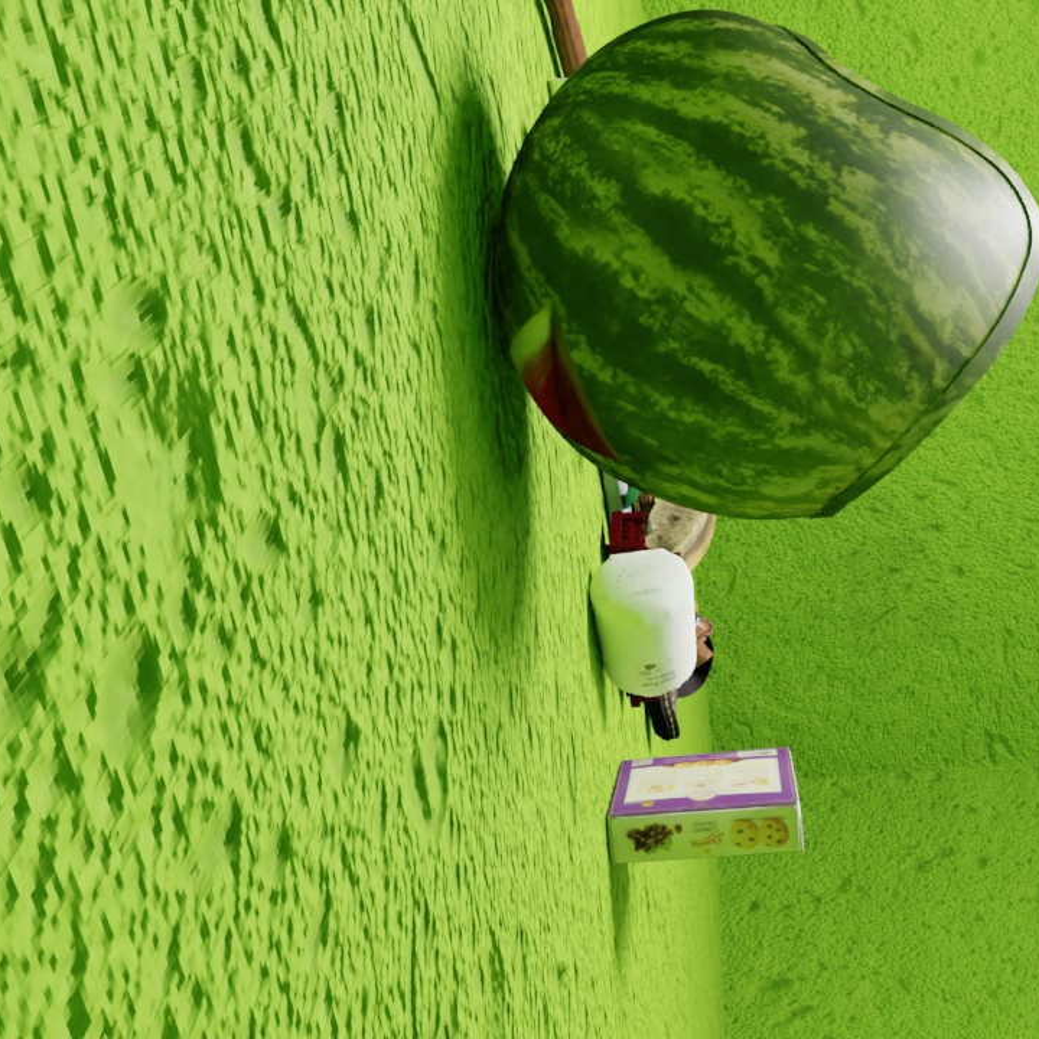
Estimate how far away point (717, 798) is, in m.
1.020
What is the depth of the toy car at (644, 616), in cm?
114.1
